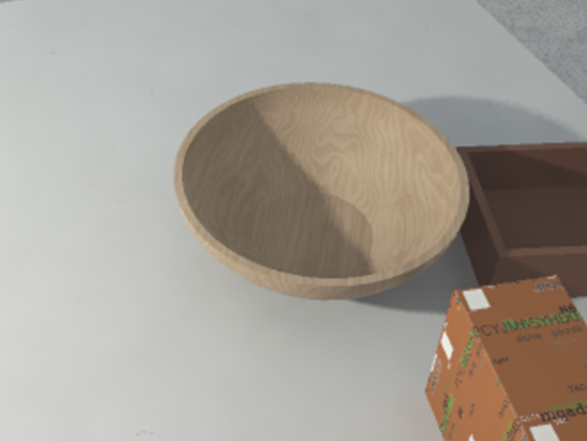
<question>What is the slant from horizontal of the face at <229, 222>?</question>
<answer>39 deg</answer>
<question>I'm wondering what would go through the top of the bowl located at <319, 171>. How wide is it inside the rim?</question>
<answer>14 cm</answer>
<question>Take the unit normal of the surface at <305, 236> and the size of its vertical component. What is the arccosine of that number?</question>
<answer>0 deg</answer>
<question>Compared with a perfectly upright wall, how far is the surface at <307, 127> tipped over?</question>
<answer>38 deg</answer>
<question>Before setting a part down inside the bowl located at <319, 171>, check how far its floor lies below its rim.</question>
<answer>5 cm</answer>
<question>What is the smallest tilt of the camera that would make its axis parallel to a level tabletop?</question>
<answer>46 deg</answer>
